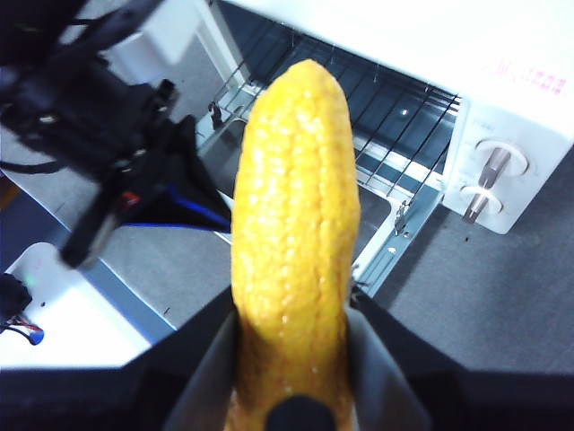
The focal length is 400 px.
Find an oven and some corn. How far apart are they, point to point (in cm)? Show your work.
Oven: at (502, 108), depth ~ 24.9 cm
Corn: at (295, 233), depth ~ 9.7 cm
Difference across the image ~ 14.5 cm
Depth difference = 24.9 - 9.7 = 15.2 cm
Straight-line distance = sqrt(difference across the image**2 + depth difference**2) = sqrt(14.5**2 + 15.2**2) = 21.0 cm
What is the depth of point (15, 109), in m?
0.224
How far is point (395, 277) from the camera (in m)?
0.417
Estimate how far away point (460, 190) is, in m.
0.359
